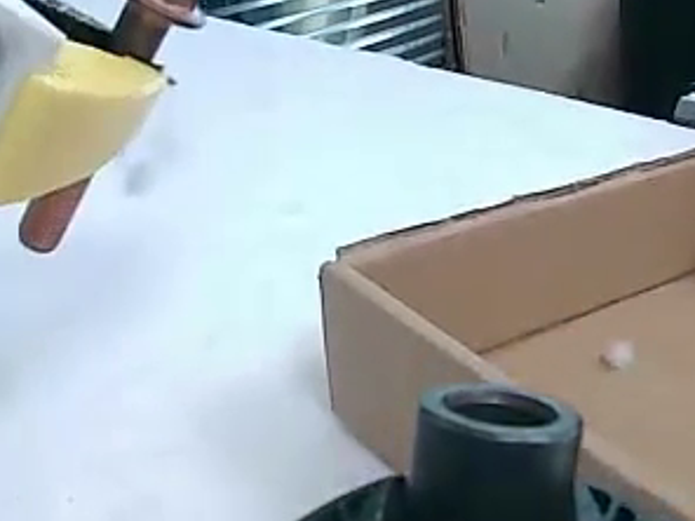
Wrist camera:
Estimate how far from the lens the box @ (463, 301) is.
10.2 inches.

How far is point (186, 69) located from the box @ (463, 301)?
12.5 inches.

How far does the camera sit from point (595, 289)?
11.2 inches.

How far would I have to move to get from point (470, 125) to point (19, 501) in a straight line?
10.9 inches.

